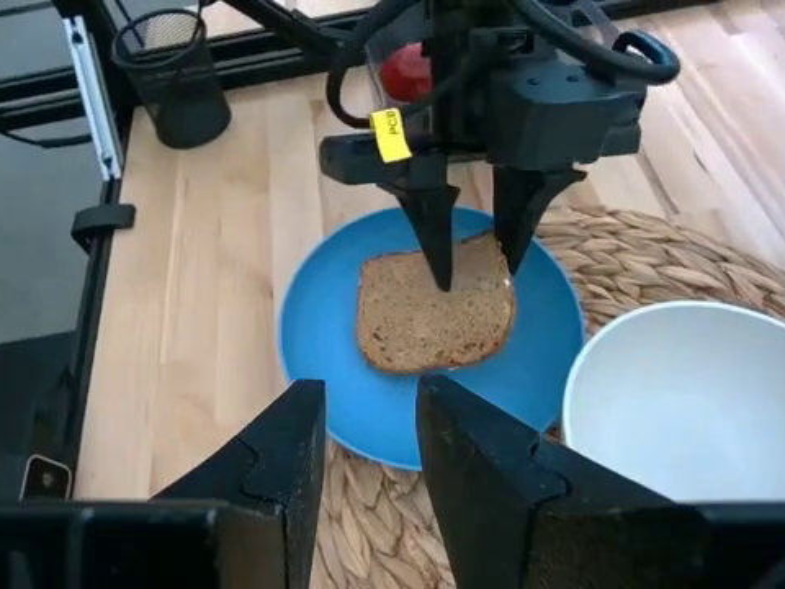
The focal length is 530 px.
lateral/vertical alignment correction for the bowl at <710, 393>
Right 0.212 meters and down 0.103 meters.
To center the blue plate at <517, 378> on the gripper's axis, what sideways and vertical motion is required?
Right 0.113 meters and down 0.113 meters.
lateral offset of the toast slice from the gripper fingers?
Right 0.058 meters.
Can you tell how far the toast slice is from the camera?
0.366 meters.
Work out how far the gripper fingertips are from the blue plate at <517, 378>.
0.263 meters.
